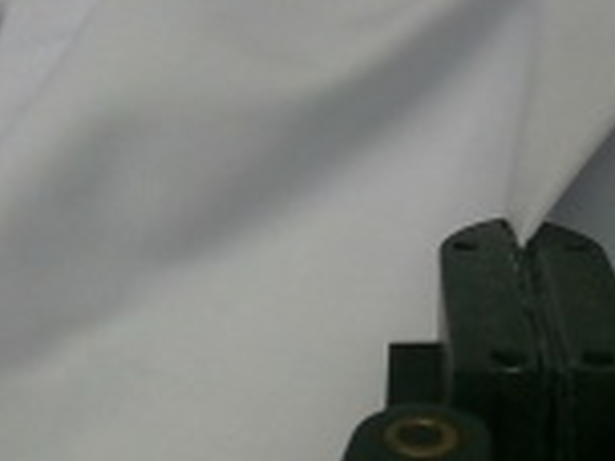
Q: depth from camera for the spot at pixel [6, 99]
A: Approx. 145 mm.
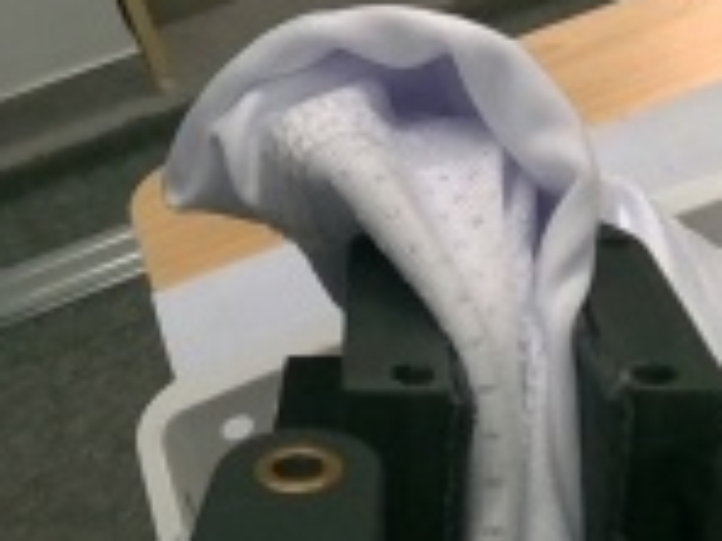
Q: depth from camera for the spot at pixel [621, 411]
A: Approx. 80 mm.
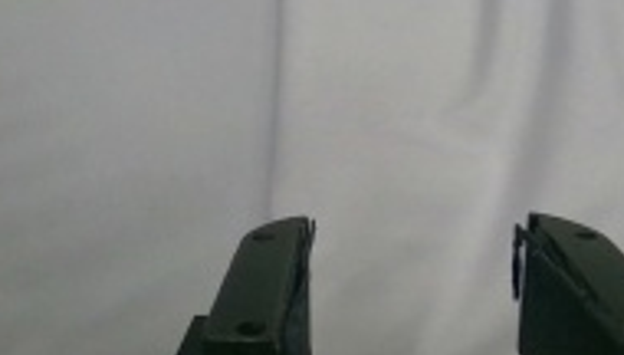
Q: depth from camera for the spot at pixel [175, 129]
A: Approx. 183 mm.
